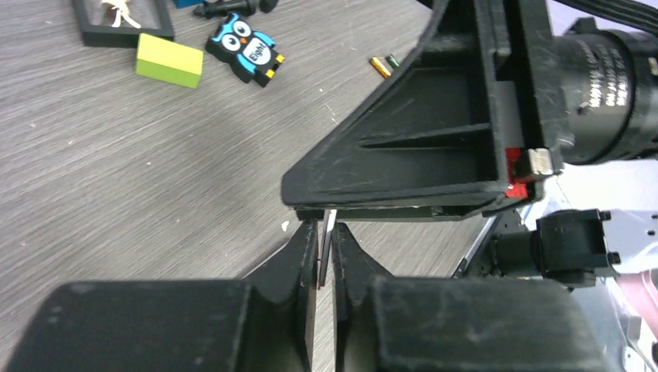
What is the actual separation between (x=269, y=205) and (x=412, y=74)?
22.0 cm

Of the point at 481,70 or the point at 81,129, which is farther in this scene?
the point at 81,129

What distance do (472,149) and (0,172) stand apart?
0.963ft

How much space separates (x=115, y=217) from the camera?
9.98 inches

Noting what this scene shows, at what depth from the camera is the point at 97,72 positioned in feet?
0.89

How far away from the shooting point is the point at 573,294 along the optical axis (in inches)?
23.22

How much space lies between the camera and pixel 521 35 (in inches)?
4.85

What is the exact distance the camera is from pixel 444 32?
0.432ft

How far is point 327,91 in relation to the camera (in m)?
0.40

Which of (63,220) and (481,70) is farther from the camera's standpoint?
(63,220)

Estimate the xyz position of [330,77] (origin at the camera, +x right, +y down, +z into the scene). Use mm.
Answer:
(1, -135, 412)

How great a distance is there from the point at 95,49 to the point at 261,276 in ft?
0.96

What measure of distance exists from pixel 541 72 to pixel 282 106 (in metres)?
0.28

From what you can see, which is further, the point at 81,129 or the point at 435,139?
the point at 81,129

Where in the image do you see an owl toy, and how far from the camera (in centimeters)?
(247,48), 33.6 centimeters

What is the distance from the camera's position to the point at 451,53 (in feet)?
0.43

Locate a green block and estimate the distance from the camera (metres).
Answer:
(169,61), 0.283 metres

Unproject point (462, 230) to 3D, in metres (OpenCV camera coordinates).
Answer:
(0.191, 0.063, 0.476)

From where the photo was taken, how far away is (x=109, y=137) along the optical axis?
265mm

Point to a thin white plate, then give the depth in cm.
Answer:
(329, 221), 13.8 cm
